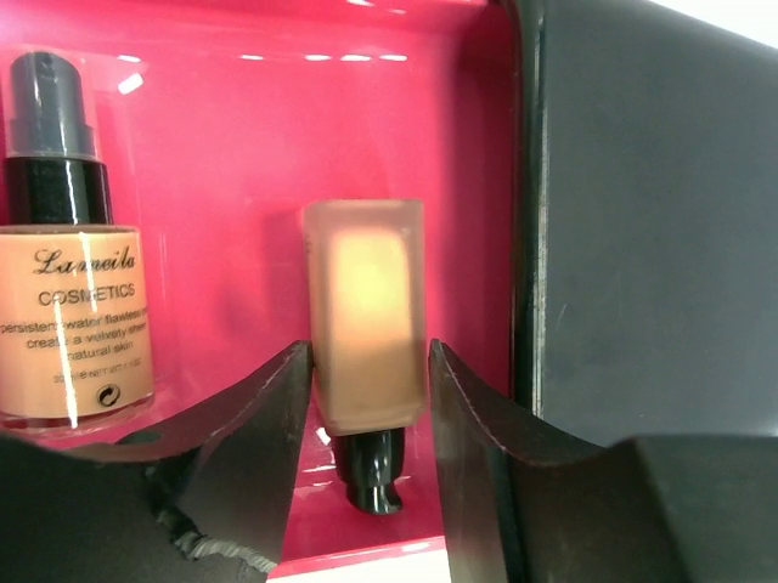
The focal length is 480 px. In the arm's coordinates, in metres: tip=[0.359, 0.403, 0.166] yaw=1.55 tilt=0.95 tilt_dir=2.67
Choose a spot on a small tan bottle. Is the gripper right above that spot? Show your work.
Small tan bottle: pixel (366, 243)
Going straight down, the gripper lands at: (369, 351)
Error right in the image ≈ -0.009 m
Error up in the image ≈ 0.033 m
Image right, in the arm's axes = (cos(yaw), sin(yaw)) = (cos(1.55), sin(1.55)) = (0.021, 1.000)
Image up, in the arm's axes = (-sin(yaw), cos(yaw)) = (-1.000, 0.021)
Move = error right * image right + error up * image up = -0.009 * (0.021, 1.000) + 0.033 * (-1.000, 0.021) = (-0.033, -0.008) m
New position = tip + move = (0.359, 0.403) + (-0.033, -0.008) = (0.326, 0.395) m
Length of the move = sqrt((-0.033)^2 + (-0.008)^2) = 0.034 m
Lined up (within 0.02 m)? 0.034 >= 0.02, so no
